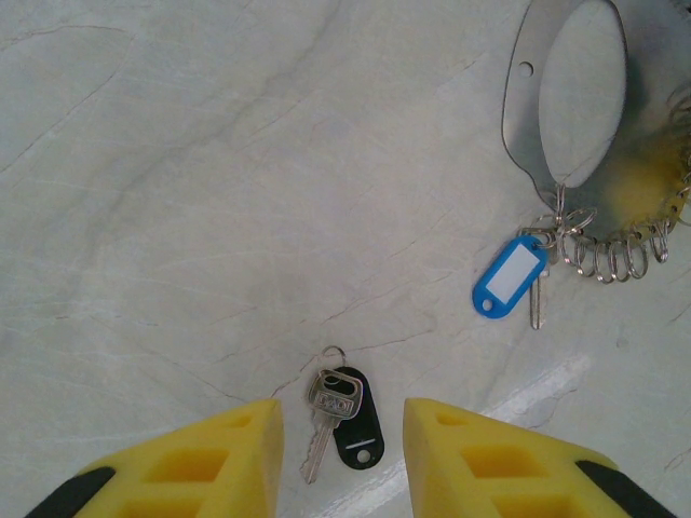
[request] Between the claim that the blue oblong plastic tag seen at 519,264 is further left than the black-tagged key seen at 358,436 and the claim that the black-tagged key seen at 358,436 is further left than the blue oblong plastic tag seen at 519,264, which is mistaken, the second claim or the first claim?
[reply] The first claim
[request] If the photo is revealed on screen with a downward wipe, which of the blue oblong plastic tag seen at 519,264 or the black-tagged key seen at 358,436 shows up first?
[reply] The blue oblong plastic tag
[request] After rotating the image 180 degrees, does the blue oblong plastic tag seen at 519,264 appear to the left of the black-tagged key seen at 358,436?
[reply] Yes
